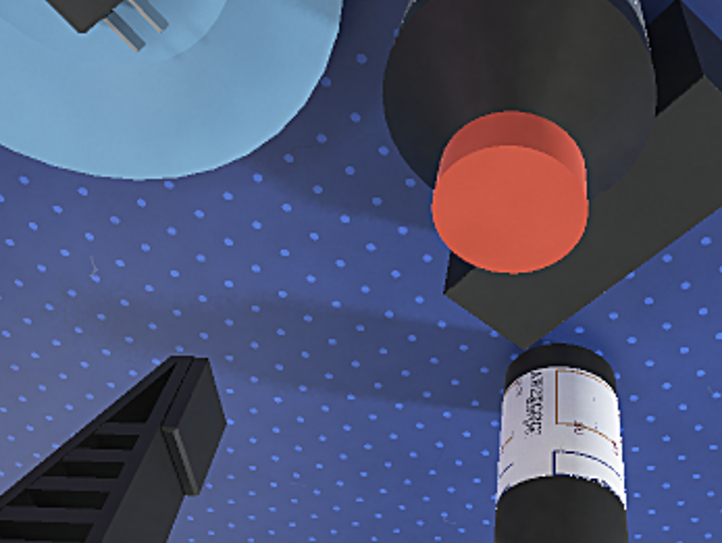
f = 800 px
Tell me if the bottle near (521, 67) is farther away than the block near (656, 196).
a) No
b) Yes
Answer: a) No
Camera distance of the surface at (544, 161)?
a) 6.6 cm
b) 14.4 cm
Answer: b) 14.4 cm
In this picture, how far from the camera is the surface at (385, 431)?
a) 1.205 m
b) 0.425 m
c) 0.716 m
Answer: b) 0.425 m
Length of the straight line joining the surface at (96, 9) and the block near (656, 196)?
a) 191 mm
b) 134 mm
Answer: a) 191 mm
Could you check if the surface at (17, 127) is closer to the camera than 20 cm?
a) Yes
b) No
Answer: b) No
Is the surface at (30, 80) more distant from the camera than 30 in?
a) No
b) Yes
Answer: a) No
